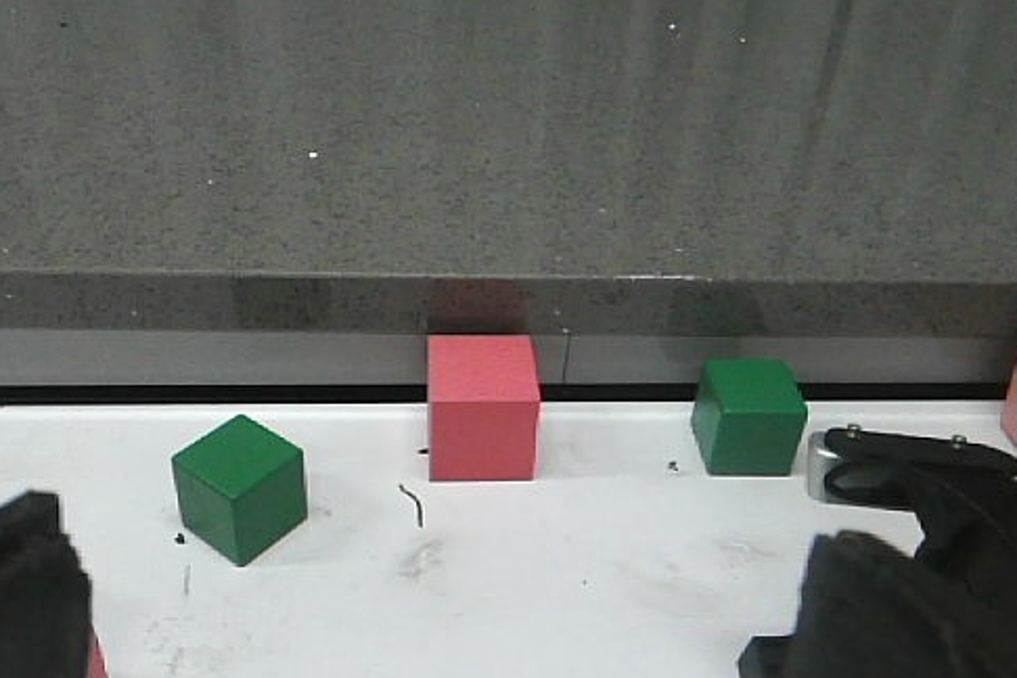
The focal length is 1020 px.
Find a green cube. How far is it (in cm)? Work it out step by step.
Location: (241, 473)
Edge pixels: (187, 527), (294, 446)
Size in pixels = √((294 − 187)² + (527 − 446)²) = 134 px
Physical size ≈ 7.1 cm
Depth = focal length × physical size ÷ size in pixels = 1020 × 7.1 ÷ 134 = 54.0 cm
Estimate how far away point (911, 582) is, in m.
0.09
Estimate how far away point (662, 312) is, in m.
0.60
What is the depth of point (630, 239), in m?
0.62
